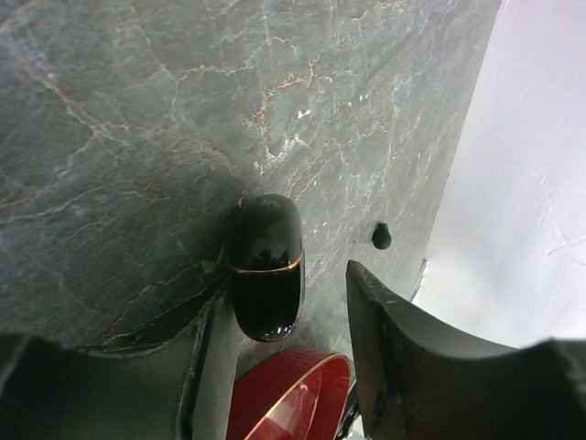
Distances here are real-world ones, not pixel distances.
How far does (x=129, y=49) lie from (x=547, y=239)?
2.239ft

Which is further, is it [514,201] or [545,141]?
[514,201]

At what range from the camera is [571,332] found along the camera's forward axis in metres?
0.65

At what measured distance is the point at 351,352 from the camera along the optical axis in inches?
16.17

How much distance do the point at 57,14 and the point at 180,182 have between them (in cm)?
5.0

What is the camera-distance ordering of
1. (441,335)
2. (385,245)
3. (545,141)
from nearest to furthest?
(441,335)
(385,245)
(545,141)

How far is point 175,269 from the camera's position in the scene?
119mm

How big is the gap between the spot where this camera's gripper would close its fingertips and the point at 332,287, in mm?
129

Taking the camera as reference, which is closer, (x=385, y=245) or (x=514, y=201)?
(x=385, y=245)

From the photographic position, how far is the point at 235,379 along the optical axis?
0.18 m

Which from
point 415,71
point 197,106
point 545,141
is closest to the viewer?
point 197,106

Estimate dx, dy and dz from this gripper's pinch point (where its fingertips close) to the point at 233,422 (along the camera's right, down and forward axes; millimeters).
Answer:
(-27, 70, 7)

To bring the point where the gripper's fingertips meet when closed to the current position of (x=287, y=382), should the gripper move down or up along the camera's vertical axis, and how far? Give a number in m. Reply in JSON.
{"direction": "down", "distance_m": 0.064}

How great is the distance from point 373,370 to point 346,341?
0.30 metres

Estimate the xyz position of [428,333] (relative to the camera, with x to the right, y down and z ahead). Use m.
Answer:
(0.028, 0.024, 0.077)

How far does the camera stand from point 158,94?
0.298ft

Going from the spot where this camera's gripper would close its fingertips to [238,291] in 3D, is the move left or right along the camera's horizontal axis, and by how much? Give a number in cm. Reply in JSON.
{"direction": "left", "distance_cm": 1.8}

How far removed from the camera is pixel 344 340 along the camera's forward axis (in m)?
0.37

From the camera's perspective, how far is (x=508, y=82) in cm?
51.5

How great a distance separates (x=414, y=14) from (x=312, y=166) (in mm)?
128

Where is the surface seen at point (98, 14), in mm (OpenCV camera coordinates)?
(-41, -42, 73)

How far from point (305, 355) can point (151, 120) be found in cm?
17.2

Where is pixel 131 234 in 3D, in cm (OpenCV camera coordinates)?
(-4.6, 0.4, 9.9)

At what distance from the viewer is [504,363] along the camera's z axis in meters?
0.04

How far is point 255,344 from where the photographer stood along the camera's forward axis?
7.55 inches

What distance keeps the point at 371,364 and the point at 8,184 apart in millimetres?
93

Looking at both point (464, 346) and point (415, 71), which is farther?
point (415, 71)
